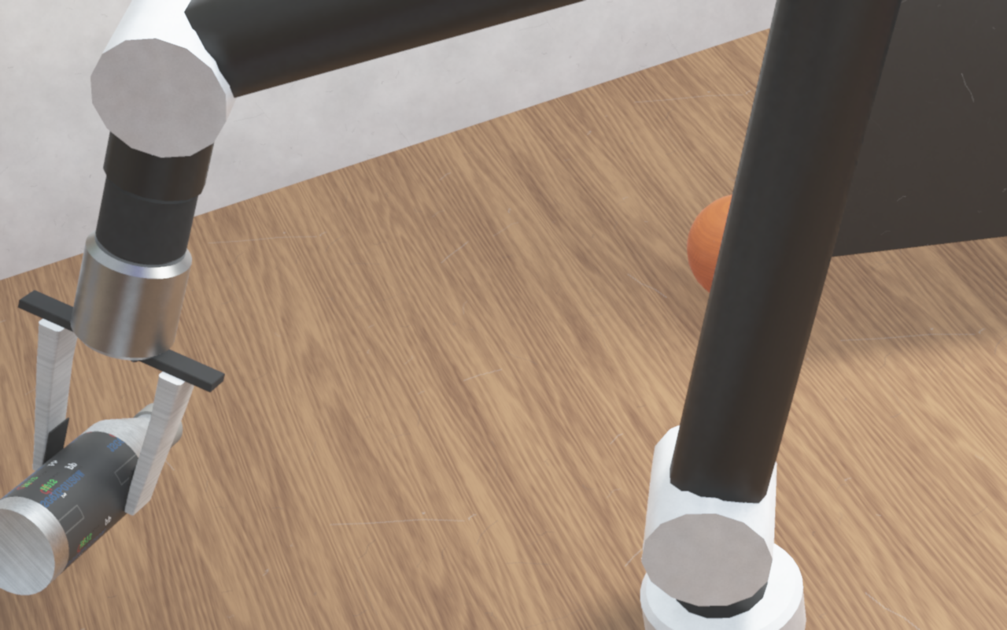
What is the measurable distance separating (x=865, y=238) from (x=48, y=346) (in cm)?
51.4

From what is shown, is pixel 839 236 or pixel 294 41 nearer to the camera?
pixel 294 41

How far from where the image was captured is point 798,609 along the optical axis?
1.15m

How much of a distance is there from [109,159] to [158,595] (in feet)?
1.12

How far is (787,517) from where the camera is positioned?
1251 millimetres

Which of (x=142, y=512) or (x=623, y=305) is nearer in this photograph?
(x=142, y=512)

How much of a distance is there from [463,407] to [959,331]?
34.4 centimetres

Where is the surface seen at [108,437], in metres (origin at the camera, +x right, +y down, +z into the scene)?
(-0.234, 0.072, 1.182)

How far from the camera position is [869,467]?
1.27m

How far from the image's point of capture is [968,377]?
1.33m

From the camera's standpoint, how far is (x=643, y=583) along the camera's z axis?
118.0cm

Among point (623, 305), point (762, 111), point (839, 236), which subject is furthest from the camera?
point (623, 305)

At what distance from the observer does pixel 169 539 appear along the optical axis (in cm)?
132.9

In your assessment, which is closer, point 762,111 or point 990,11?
point 762,111

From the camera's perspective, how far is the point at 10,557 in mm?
1111

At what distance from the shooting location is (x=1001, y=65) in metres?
1.20

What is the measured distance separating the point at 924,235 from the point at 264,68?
1.560 ft

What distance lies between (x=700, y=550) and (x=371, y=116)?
91.3 centimetres

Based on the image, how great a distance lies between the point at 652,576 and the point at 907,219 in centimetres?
31.0

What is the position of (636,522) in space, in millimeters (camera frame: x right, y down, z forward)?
(84, 132, 1269)

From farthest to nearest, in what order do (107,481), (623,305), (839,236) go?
(623,305)
(839,236)
(107,481)

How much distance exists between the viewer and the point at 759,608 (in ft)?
3.76

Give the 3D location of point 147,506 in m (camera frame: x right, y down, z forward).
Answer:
(-0.242, 0.130, 1.359)
